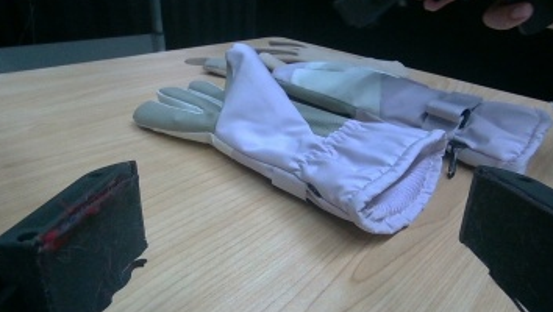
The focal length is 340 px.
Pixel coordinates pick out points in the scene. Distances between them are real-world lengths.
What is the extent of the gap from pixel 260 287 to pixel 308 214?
0.207ft

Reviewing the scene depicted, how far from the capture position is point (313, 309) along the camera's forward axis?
0.150 m

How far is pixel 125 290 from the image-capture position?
151mm

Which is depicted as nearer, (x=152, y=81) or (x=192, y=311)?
(x=192, y=311)

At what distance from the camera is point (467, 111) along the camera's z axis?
26.9cm

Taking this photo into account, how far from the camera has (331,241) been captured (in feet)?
0.625

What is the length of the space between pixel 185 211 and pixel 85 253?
14.4 cm

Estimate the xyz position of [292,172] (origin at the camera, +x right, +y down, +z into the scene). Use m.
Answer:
(0.010, 0.010, 0.213)

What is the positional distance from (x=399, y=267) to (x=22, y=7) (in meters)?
1.283

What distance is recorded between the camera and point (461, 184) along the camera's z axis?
0.823 feet

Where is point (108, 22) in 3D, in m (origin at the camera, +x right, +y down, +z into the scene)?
(-0.570, -0.452, 1.145)

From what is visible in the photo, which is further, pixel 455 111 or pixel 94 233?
pixel 455 111

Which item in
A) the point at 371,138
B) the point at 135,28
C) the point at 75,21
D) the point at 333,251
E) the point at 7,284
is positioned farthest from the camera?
the point at 135,28

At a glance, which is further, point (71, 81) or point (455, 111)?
point (71, 81)

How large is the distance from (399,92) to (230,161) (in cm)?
15.9

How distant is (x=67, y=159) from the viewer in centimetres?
24.7

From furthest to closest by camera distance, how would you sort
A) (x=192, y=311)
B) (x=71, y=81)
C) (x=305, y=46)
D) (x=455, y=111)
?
(x=305, y=46)
(x=71, y=81)
(x=455, y=111)
(x=192, y=311)

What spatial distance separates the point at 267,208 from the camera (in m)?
0.213

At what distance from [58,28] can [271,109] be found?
1.151m

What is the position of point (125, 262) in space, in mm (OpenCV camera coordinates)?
(-36, 25, 78)

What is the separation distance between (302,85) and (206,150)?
0.390ft

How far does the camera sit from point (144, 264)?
16.3cm

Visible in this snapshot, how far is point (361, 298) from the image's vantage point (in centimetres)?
15.7
